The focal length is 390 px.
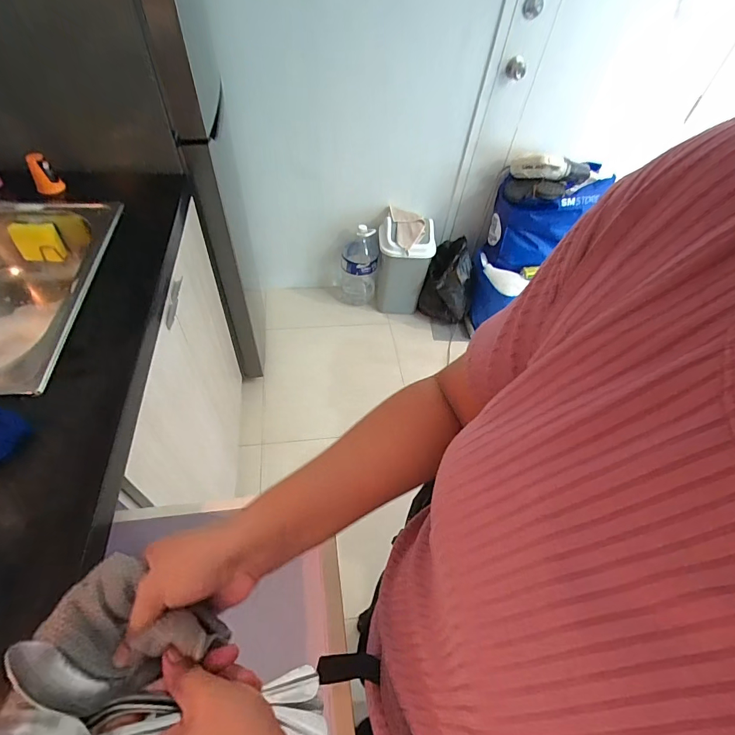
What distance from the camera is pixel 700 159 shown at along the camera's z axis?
0.657ft

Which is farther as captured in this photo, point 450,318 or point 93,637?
point 450,318

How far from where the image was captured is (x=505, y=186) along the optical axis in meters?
1.48

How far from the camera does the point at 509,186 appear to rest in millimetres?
1472

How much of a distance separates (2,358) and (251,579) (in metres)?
0.70

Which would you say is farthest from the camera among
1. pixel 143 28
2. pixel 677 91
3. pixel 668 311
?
pixel 677 91

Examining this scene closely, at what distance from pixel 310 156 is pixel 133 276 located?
76.6cm

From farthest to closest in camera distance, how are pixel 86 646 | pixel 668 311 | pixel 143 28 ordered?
pixel 143 28
pixel 86 646
pixel 668 311

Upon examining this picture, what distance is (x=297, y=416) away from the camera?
4.914 feet

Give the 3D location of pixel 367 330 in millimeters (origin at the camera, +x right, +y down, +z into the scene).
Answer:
(1, -167, 1795)

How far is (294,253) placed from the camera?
177.8 cm

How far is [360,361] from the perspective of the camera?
176.0 centimetres

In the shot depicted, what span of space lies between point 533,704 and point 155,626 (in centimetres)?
23.9

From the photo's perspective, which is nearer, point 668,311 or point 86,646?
point 668,311

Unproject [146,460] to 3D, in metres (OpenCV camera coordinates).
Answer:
(-0.336, 0.141, 0.596)

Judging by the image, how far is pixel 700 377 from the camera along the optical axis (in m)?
0.15

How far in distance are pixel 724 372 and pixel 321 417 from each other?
144.1 centimetres

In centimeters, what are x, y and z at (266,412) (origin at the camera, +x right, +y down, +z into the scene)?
(-37.8, 16.9, 146.1)

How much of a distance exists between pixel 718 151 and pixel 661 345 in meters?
0.12

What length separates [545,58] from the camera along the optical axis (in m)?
1.19

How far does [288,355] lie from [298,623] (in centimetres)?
110.9

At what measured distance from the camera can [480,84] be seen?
4.439 ft

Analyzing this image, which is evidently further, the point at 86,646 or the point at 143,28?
the point at 143,28
